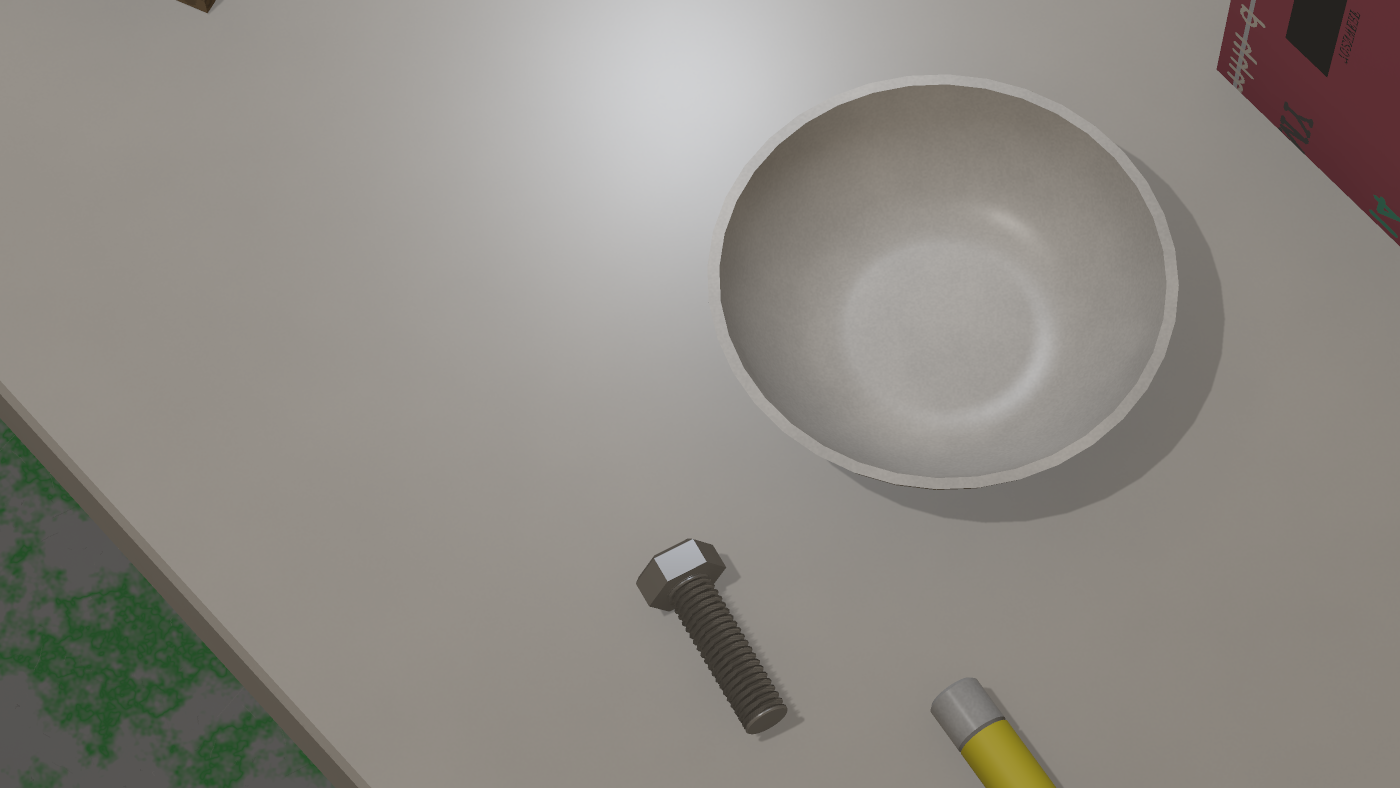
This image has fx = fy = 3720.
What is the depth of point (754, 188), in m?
0.943
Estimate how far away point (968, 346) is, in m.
0.949
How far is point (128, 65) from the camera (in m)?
0.995
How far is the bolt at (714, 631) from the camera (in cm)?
90.7
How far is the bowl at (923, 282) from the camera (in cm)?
92.8
